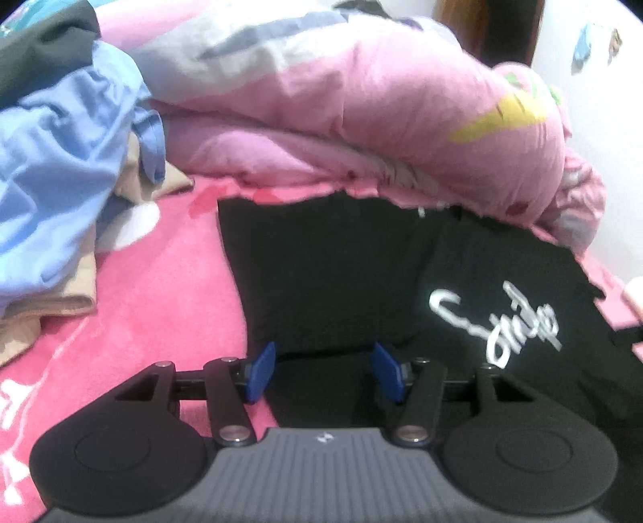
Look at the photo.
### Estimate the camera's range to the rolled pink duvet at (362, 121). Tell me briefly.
The range from the camera to the rolled pink duvet at (362, 121) is 13.4 inches.

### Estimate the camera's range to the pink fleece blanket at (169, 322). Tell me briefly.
The range from the camera to the pink fleece blanket at (169, 322) is 6.6 inches.

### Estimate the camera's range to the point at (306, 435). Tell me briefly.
The range from the camera to the point at (306, 435) is 2.5 inches.

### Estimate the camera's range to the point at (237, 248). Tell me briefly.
The range from the camera to the point at (237, 248) is 9.2 inches.

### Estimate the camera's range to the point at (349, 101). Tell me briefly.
The range from the camera to the point at (349, 101) is 12.6 inches.

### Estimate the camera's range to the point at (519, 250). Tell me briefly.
The range from the camera to the point at (519, 250) is 15.1 inches.

